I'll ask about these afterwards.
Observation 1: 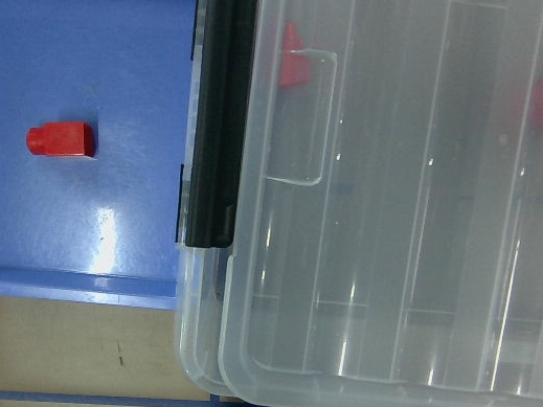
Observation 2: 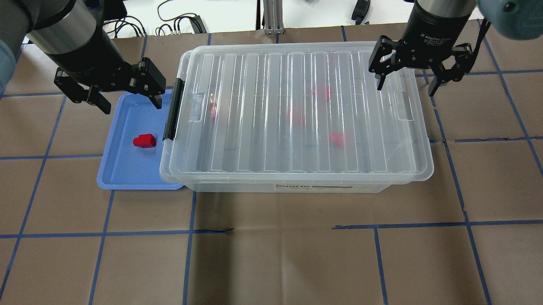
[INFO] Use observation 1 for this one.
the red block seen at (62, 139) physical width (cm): 3.2
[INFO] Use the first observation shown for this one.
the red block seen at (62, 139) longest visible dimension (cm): 6.3
